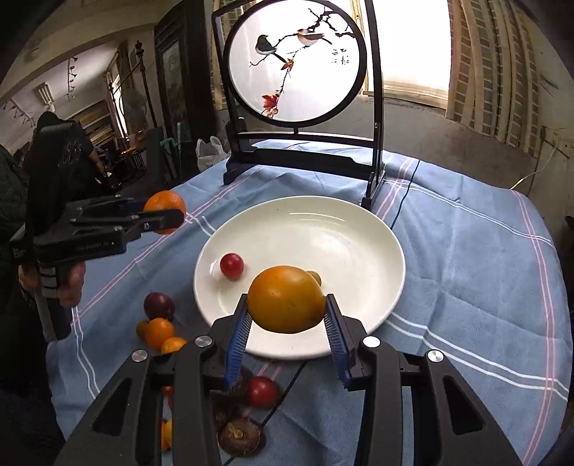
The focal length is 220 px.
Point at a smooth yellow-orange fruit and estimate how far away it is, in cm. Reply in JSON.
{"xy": [286, 300], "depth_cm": 9.6}
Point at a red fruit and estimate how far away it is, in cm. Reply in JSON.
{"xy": [262, 394], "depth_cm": 15.4}
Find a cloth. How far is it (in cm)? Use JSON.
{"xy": [447, 227], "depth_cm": 30.3}
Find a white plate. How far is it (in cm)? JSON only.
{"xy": [329, 237], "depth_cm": 31.1}
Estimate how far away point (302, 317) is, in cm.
9.6
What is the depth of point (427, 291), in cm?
22.6
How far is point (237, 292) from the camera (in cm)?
25.8
